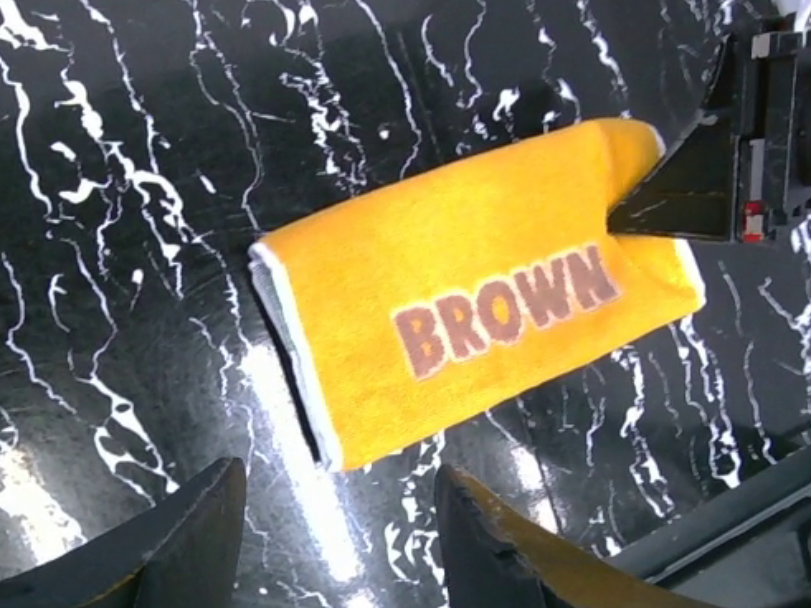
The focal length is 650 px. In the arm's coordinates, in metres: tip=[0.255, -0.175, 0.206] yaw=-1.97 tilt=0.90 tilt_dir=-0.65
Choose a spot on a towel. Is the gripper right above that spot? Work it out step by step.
Towel: at (435, 296)
Going straight down, the gripper lands at: (230, 429)
Error right in the picture ≈ 0.104 m
Error up in the picture ≈ 0.072 m
Picture right, in the arm's axes = (cos(yaw), sin(yaw)) = (cos(-1.97), sin(-1.97)) = (-0.389, -0.921)
Picture up, in the arm's axes = (-sin(yaw), cos(yaw)) = (0.921, -0.389)
Move = error right × picture right + error up × picture up = 0.104 × (-0.389, -0.921) + 0.072 × (0.921, -0.389) = (0.026, -0.124) m
New position = tip + move = (0.255, -0.175) + (0.026, -0.124) = (0.281, -0.299) m
Length of the move = √(0.026² + (-0.124)²) = 0.127 m
Lined up (within 0.02 m)? 0.127 ≥ 0.02, so no
